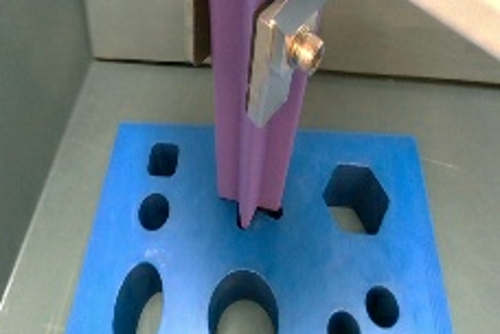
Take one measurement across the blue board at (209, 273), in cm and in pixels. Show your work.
Actual span ~ 22.3 cm
Opposite edges: (82, 273), (439, 273)
Span in the image = 439 - 82 = 357 px
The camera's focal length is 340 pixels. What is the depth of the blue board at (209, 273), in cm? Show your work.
Depth = focal length * actual span / span in the image = 340 * 22.3 / 357 = 21.2 cm
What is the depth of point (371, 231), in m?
0.258
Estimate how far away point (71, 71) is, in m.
0.355
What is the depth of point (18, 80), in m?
0.298
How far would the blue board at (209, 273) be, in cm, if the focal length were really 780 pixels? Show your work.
Depth = focal length * actual span / span in the image = 780 * 22.3 / 357 = 48.7 cm
